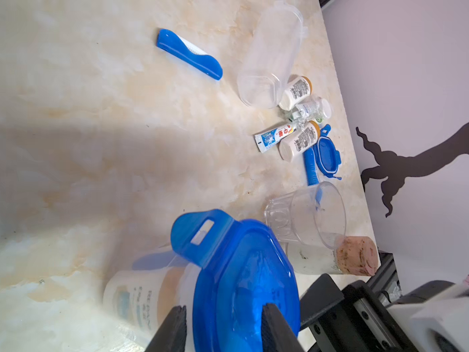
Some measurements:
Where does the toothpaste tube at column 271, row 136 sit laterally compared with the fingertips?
8.3 centimeters to the right.
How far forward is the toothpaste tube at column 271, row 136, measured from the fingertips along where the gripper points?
31.3 centimeters.
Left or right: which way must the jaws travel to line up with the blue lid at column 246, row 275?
Right.
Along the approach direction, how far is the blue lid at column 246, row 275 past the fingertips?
2.7 centimeters.
